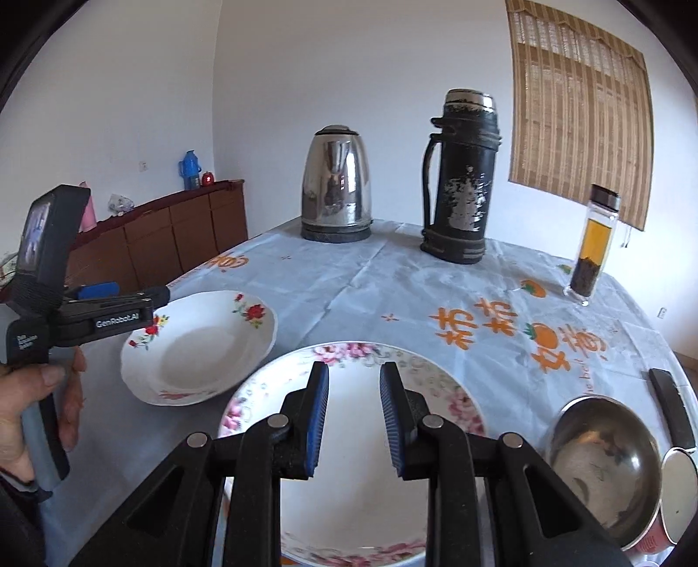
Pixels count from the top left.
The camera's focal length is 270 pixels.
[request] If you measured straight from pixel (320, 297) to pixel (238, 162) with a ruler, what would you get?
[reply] ~234.5 cm
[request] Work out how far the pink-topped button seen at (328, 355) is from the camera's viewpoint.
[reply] I can't tell, because I don't see any pink-topped button.
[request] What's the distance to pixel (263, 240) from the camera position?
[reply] ~55.9 cm
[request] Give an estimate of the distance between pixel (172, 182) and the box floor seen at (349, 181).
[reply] I'd need a view that shows the box floor, and this one doesn't.
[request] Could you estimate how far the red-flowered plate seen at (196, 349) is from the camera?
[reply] ~25.2 cm
